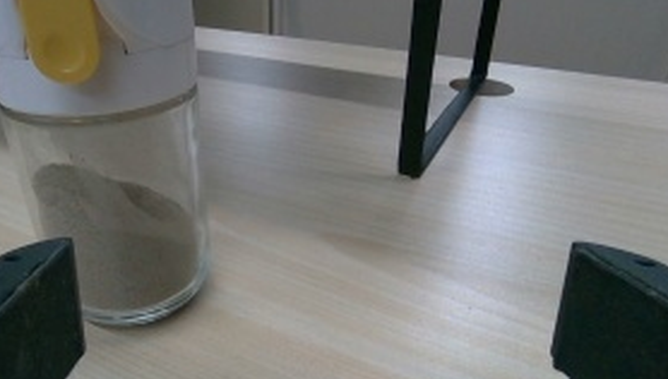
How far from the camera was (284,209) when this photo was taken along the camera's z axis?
283 mm

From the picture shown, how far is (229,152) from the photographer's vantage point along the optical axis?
0.34 m

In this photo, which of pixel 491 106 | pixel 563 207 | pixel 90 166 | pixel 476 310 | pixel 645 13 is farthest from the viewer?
pixel 645 13

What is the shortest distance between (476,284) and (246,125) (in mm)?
218

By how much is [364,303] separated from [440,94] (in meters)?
0.29

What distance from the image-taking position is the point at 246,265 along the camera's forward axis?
236 millimetres

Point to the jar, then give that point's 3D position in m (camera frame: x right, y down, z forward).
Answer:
(111, 212), at (-0.075, 0.008, 0.168)

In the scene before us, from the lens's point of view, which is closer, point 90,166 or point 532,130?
point 90,166

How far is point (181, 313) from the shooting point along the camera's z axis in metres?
0.20

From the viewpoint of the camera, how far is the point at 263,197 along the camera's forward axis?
0.29 metres

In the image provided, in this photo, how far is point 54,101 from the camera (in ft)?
0.48

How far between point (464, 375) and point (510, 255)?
8.5cm

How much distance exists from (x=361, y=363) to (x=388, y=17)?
148.9cm

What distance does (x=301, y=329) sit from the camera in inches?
7.95

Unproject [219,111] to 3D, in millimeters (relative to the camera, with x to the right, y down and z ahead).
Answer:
(-91, -62, 412)

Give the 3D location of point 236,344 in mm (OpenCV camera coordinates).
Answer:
(-37, 59, 192)

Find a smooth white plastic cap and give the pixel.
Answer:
(116, 5)

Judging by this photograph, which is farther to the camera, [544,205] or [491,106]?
[491,106]

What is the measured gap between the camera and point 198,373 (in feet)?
0.58
